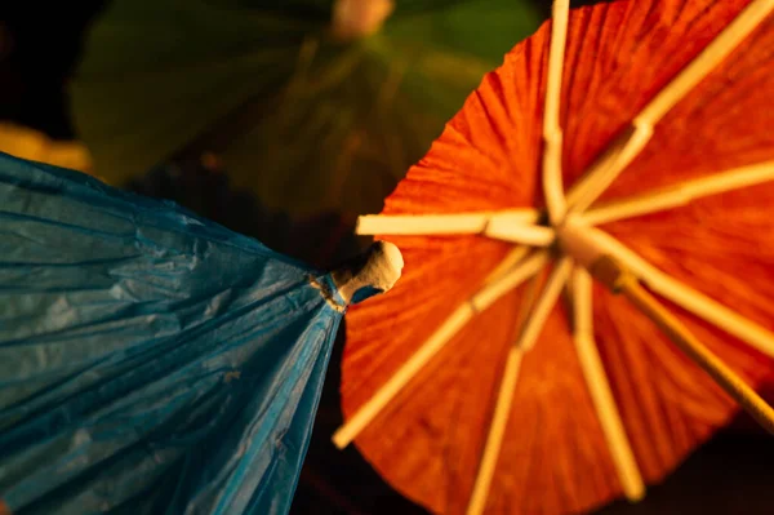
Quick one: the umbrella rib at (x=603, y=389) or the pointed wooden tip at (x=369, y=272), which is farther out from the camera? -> The umbrella rib.
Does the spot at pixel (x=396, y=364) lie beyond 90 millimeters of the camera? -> Yep.
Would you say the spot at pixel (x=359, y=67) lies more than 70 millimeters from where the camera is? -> Yep.
